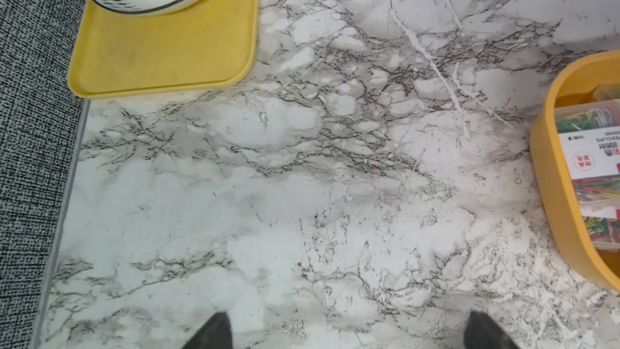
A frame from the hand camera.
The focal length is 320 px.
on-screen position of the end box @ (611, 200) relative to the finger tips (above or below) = above
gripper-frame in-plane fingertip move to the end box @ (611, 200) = right by 19 cm, down by 5 cm
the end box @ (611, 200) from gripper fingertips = 23 cm
